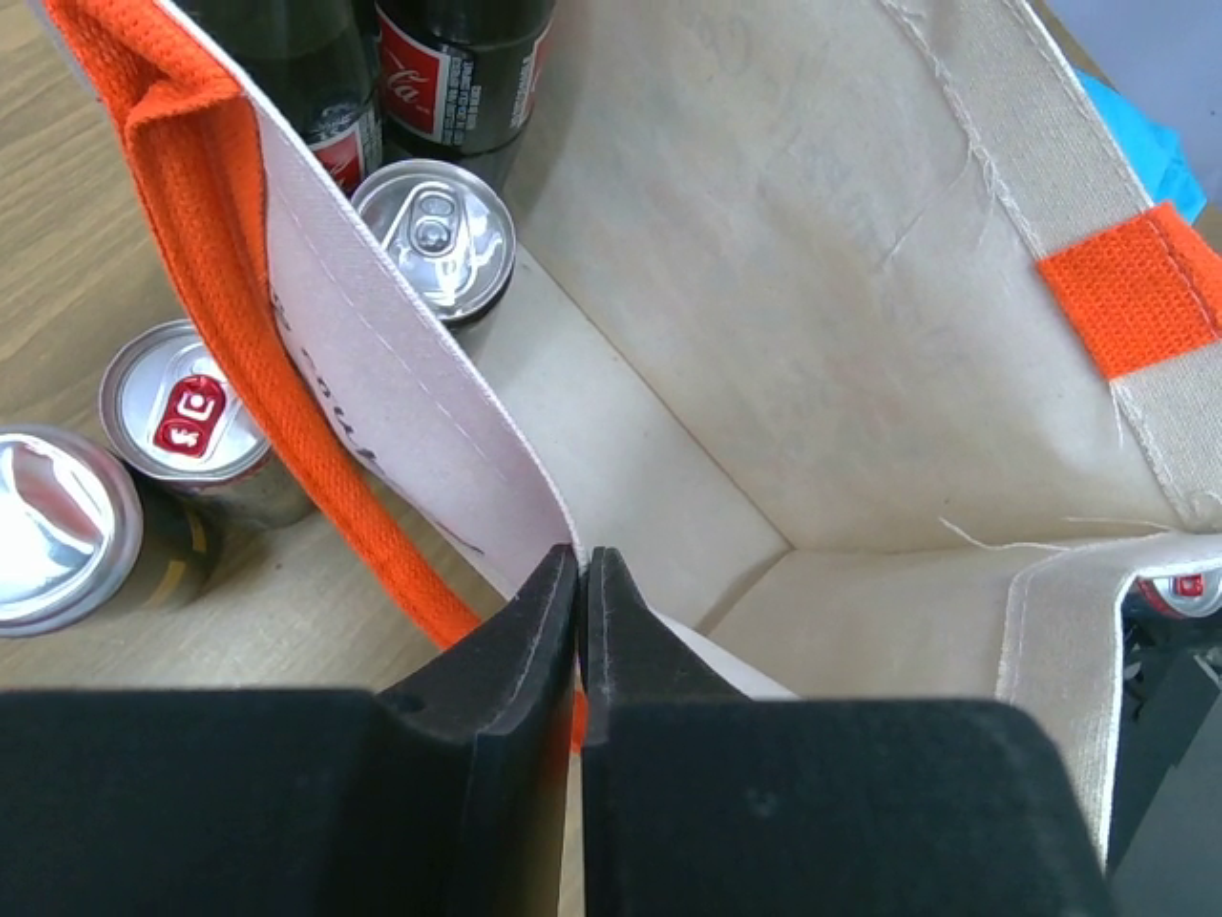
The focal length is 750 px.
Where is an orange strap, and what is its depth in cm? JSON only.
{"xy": [1138, 287], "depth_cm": 19.3}
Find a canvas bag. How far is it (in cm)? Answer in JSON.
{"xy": [787, 358], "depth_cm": 31.7}
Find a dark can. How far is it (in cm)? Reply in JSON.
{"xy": [96, 539], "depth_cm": 19.9}
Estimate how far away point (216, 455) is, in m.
0.23
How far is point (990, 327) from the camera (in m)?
0.23
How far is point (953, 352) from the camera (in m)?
0.24
